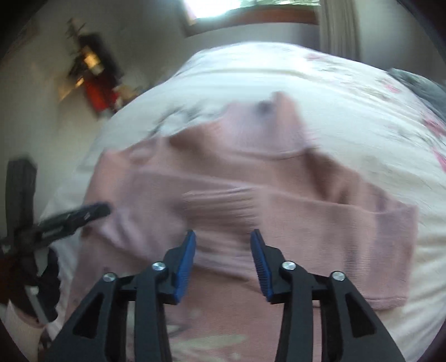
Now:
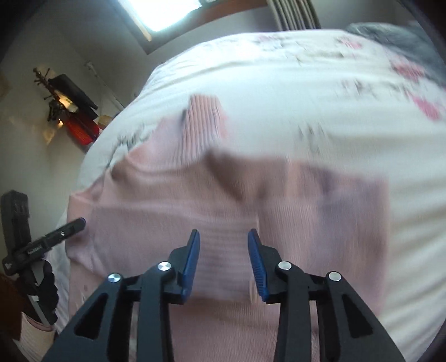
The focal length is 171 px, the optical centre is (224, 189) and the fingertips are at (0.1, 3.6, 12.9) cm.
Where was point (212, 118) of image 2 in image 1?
[297, 119]
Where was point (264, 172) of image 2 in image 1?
[348, 181]
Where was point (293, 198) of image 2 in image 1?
[359, 208]
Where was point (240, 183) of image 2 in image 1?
[329, 185]
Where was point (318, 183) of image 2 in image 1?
[376, 202]
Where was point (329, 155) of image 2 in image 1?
[384, 183]
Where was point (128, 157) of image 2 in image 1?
[204, 128]
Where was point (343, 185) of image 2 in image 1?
[391, 209]
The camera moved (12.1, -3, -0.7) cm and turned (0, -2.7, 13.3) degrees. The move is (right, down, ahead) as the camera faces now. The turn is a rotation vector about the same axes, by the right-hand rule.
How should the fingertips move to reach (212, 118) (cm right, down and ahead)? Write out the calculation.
Same point in image 1: (297, 119)
Lens distortion: too large to triangulate
Depth: about 25.0 cm
Right of the camera: about -1.9 cm
Down from the camera: about -11.0 cm
From the fingertips = (right, down, depth) - fingertips = (-1.9, -11.0, 25.0) - (0.1, 3.6, 12.9) = (-2.0, -14.6, 12.1) cm
Between the fingers? no
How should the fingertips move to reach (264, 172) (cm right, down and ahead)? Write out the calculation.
Same point in image 1: (348, 181)
Lens distortion: too large to triangulate
Depth: about 18.5 cm
Right of the camera: about 4.5 cm
Down from the camera: about -1.8 cm
From the fingertips = (right, down, depth) - fingertips = (4.5, -1.8, 18.5) - (0.1, 3.6, 12.9) = (4.4, -5.4, 5.6) cm
Between the fingers? no
